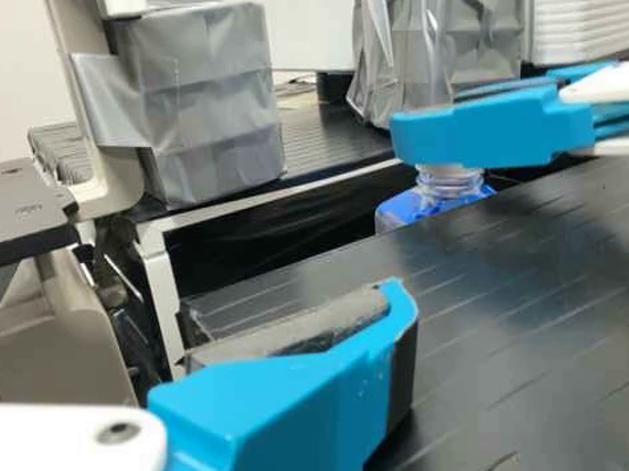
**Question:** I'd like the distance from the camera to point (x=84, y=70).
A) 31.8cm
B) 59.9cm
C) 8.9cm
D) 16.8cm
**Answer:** A

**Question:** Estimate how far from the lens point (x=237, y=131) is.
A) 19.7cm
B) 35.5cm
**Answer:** B

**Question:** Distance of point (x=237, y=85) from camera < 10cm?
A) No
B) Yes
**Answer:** A

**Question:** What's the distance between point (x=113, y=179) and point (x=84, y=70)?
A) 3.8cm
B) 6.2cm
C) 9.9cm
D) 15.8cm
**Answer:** B

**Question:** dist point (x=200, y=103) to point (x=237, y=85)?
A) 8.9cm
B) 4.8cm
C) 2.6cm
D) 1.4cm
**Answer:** C

